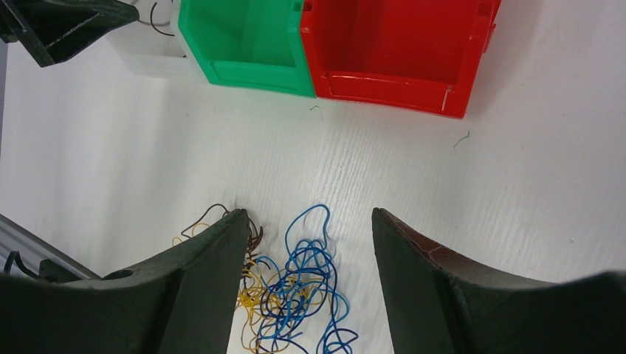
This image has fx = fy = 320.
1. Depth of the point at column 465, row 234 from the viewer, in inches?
That's 10.2 in.
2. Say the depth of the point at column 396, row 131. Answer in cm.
Roughly 28.0 cm from the viewpoint.
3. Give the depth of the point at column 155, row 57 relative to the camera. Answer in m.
Close to 0.339 m.
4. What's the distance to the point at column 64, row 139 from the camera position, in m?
I'd estimate 0.493 m.
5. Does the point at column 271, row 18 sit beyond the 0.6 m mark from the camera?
no
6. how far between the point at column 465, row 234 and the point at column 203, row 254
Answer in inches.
Roughly 9.1 in.
